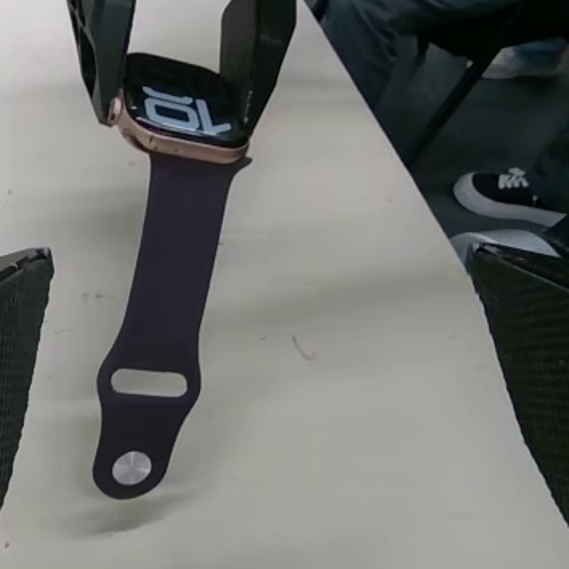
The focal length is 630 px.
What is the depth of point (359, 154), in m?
0.29
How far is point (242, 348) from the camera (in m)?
0.21
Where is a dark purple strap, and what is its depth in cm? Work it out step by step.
Position in the image: (157, 340)
Edges: (126, 498), (192, 161)
Size in the image = √((192 − 126)² + (498 − 161)²) = 343 px
True size ≈ 8.9 cm
Distance from the camera = focal length × true size / size in the image = 630 × 8.9 / 343 = 16.3 cm
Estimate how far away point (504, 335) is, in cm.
9.0
